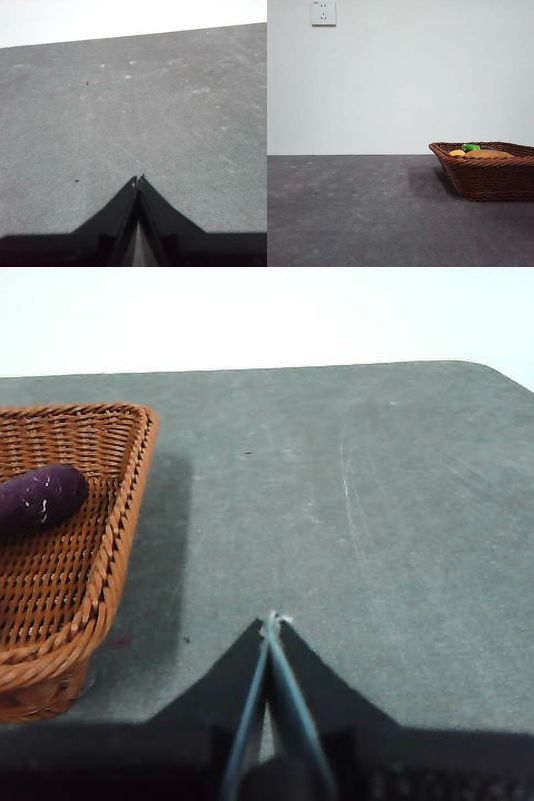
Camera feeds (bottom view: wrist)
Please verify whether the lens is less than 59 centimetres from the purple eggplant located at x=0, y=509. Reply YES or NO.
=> YES
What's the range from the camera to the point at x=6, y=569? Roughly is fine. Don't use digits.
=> Thirty-two centimetres
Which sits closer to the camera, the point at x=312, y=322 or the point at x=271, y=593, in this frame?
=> The point at x=271, y=593
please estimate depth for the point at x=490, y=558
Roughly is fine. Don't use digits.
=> Thirty-four centimetres
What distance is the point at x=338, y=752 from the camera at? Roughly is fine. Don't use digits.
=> Six centimetres
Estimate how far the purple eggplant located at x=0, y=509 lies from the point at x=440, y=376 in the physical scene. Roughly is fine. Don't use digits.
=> Sixty centimetres
